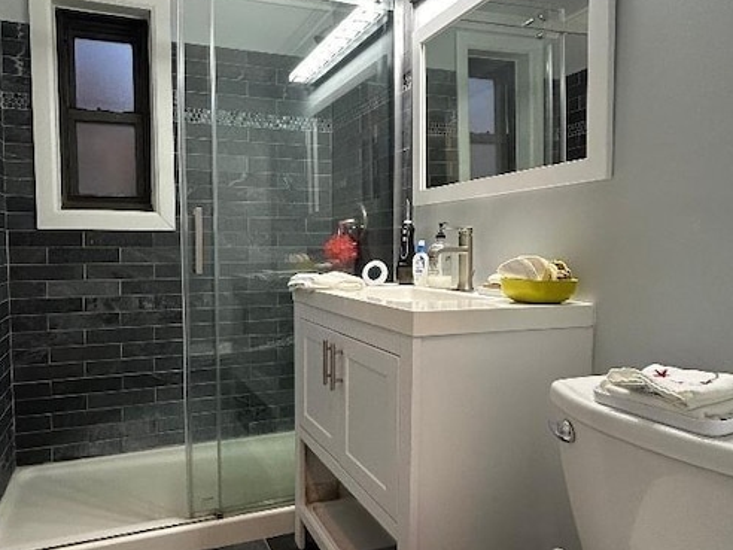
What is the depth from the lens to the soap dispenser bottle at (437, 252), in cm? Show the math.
Edges: (442, 221), (434, 282)
Real span across the view ≈ 22.2 cm
Span in pixels = √((442 - 434)² + (282 - 221)²) = 62 px
Focal length ≈ 520 px
Distance from the camera = focal length × real span / span in pixels = 520 × 22.2 / 62 = 186.2 cm
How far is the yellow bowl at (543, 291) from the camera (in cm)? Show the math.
Edges: (500, 288), (575, 290)
Real span across the view ≈ 19.0 cm
Span in pixels = √((575 - 500)² + (290 - 288)²) = 75 px
Distance from the camera = focal length × real span / span in pixels = 520 × 19.0 / 75 = 131.7 cm
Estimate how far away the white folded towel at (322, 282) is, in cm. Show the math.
Edges: (288, 282), (363, 282)
Real span across the view ≈ 26.3 cm
Span in pixels = 363 - 288 = 75 px
Distance from the camera = focal length × real span / span in pixels = 520 × 26.3 / 75 = 182.3 cm
